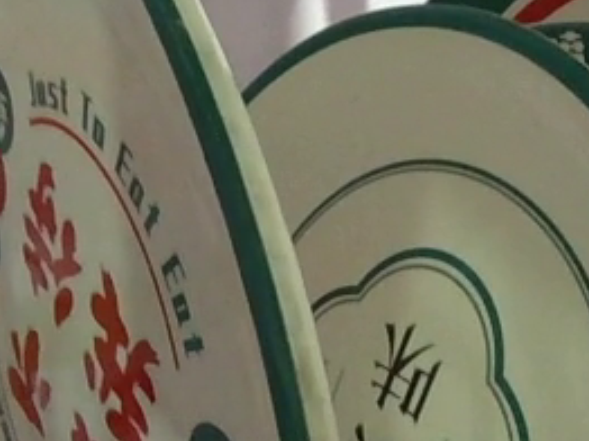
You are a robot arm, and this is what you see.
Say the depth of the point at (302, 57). 214 mm
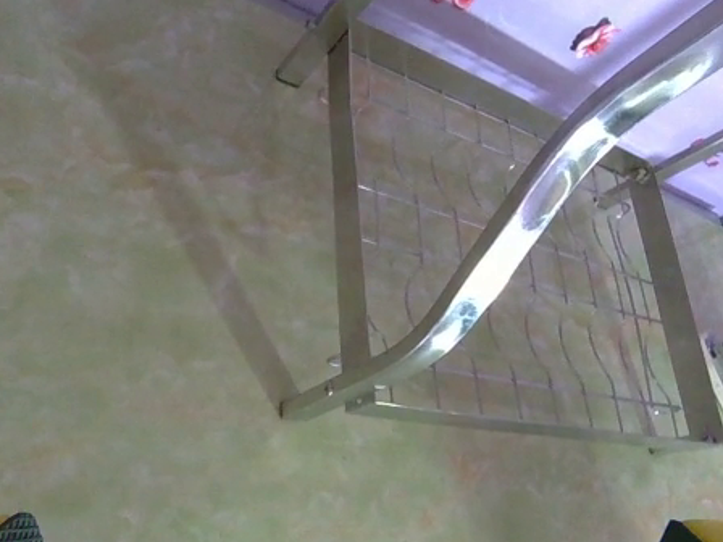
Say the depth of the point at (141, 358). 347 mm
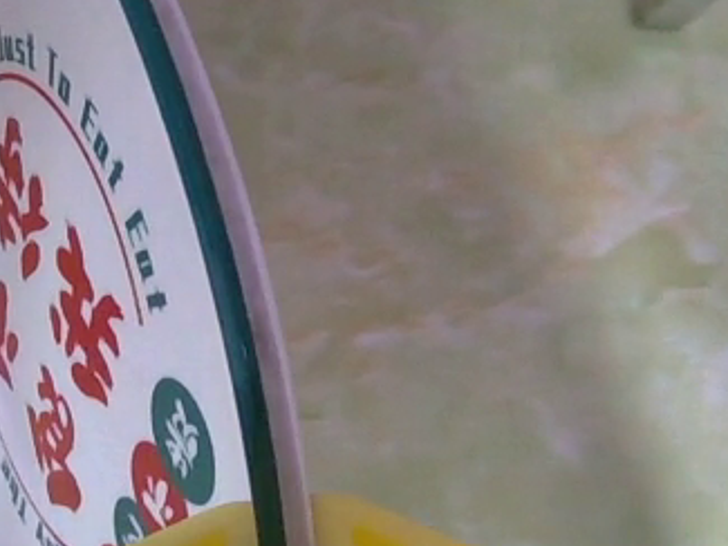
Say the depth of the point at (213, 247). 74 mm
